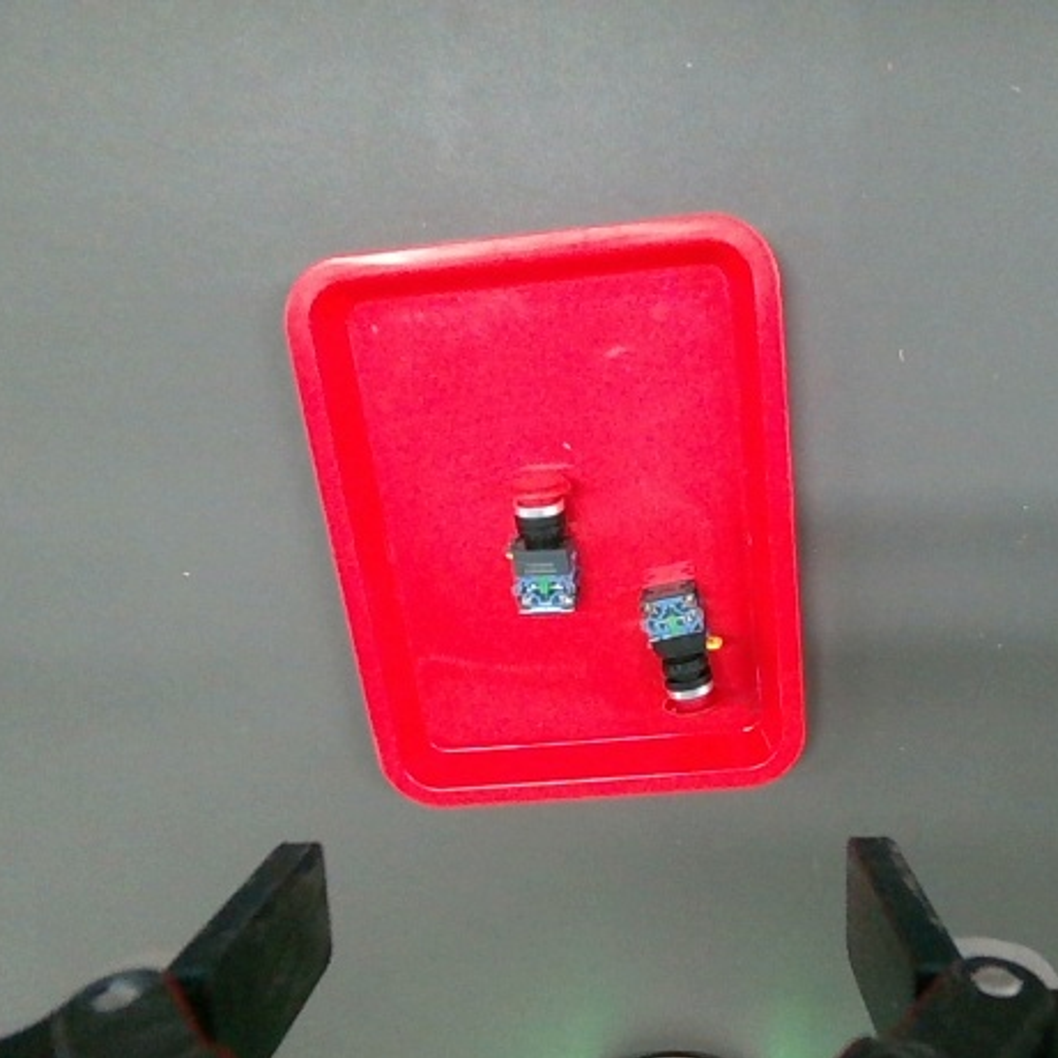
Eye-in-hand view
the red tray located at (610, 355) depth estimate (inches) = 19.8
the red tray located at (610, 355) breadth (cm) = 26.9
